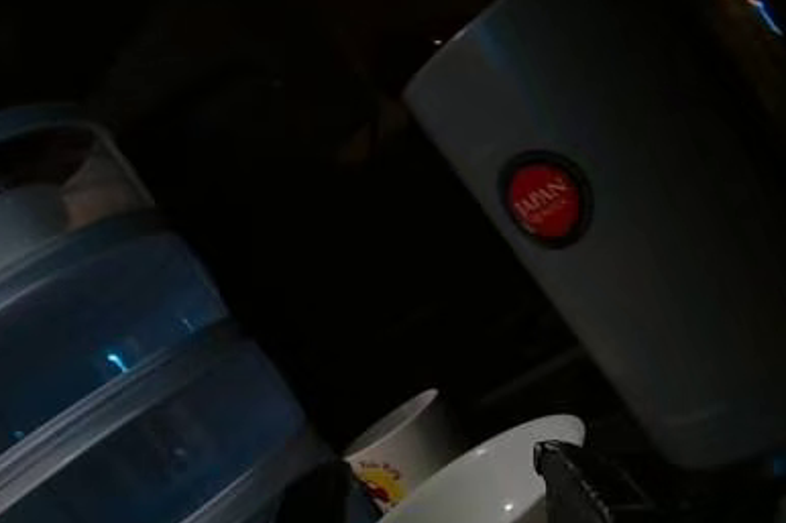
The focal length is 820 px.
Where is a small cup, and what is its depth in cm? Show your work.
Pixel: (404, 448)
Endpoints: (363, 480), (448, 419)
Apparent size = √((448 − 363)² + (480 − 419)²) = 105 px
Actual size ≈ 7.6 cm
Depth = focal length × actual size ÷ apparent size = 820 × 7.6 ÷ 105 = 59.4 cm
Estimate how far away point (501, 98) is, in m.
0.378
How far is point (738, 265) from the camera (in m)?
0.375
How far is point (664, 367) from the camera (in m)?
0.398
